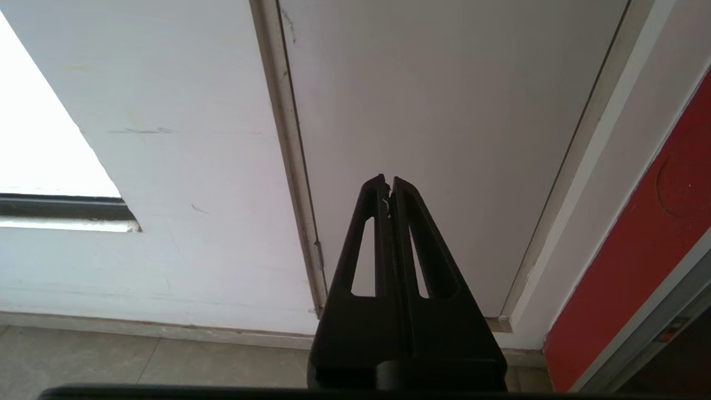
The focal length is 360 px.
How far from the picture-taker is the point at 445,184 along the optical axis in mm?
757

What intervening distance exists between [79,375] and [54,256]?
45.2 cm

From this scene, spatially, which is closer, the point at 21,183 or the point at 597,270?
the point at 597,270

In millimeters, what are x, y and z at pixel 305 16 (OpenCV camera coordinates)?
(-81, -296, 567)

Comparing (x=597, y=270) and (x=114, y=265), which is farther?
(x=114, y=265)

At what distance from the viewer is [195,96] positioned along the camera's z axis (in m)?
0.65

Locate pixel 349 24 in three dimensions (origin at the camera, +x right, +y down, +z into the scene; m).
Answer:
(-0.013, -0.284, 0.566)

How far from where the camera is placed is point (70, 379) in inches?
46.84

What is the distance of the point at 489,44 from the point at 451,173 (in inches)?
9.96

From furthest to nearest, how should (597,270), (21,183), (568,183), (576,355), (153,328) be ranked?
(153,328) > (21,183) > (576,355) > (597,270) > (568,183)

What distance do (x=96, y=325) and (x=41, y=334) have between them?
22.1cm

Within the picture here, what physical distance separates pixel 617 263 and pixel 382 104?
0.55 m

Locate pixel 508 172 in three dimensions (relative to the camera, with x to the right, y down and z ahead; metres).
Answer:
(0.298, -0.068, 0.722)

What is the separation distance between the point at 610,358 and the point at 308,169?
72.4 centimetres

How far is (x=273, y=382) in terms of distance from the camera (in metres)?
1.16

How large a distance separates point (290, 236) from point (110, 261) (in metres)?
0.57

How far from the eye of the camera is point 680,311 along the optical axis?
611 millimetres

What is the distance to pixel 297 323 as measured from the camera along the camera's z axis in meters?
1.15

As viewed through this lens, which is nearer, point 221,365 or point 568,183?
point 568,183

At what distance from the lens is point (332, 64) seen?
0.61m

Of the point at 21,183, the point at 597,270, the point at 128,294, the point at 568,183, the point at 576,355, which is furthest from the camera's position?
the point at 128,294

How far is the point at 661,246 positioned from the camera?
60.2 centimetres

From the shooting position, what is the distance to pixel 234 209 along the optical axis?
83.3 cm
